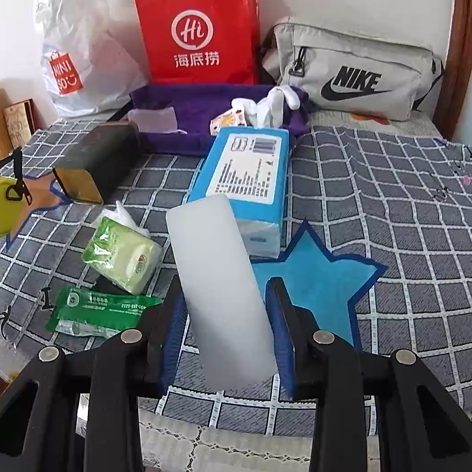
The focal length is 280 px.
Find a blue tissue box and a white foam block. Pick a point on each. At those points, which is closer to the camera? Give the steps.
Blue tissue box: pixel (249, 177), depth: about 27.5 cm
White foam block: pixel (218, 281), depth: about 10.2 cm
Depths: 10.2 < 27.5
Closer to the camera: white foam block
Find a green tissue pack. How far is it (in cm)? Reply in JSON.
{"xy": [123, 254], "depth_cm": 24.4}
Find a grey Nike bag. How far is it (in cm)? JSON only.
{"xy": [353, 73], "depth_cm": 43.2}
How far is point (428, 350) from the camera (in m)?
0.181
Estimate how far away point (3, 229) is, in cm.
19.2
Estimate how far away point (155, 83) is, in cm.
55.9
